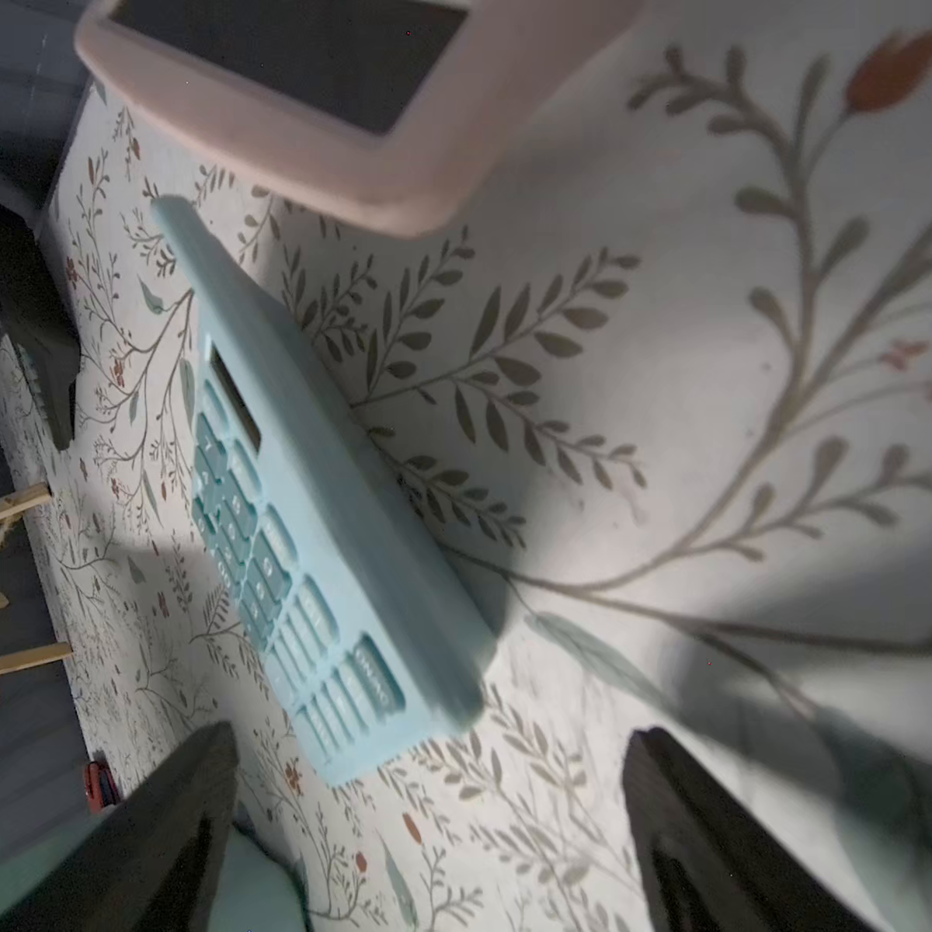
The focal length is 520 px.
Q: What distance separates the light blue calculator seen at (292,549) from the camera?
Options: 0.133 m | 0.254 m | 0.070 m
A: 0.133 m
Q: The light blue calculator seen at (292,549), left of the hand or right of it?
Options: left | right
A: left
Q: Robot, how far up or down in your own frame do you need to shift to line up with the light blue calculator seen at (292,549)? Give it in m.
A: up by 0.009 m
